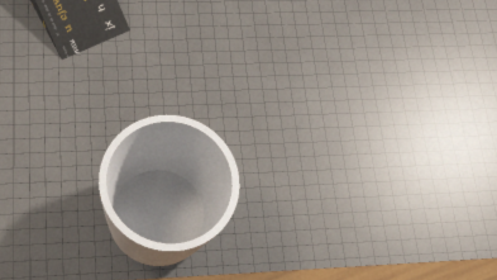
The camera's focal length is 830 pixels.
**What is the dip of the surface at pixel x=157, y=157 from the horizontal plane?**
84°

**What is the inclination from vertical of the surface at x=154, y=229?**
90°

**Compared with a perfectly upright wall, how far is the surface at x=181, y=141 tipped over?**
5°

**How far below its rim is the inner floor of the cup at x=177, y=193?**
72 mm

